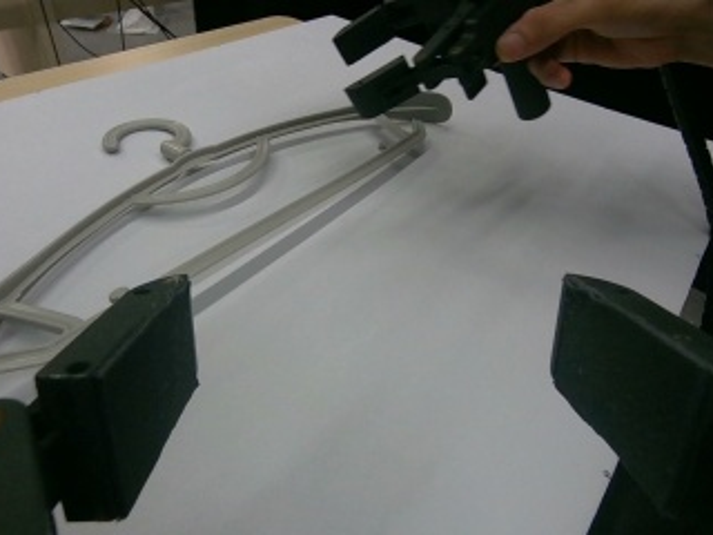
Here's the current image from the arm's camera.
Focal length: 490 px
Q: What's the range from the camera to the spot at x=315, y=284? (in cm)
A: 28 centimeters
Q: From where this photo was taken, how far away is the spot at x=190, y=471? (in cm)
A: 19 centimeters
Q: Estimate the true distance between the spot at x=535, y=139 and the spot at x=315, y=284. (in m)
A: 0.29 meters
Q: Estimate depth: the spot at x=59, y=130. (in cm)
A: 37 centimeters
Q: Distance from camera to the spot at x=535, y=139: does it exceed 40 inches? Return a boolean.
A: false
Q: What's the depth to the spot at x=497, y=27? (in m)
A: 0.27 meters
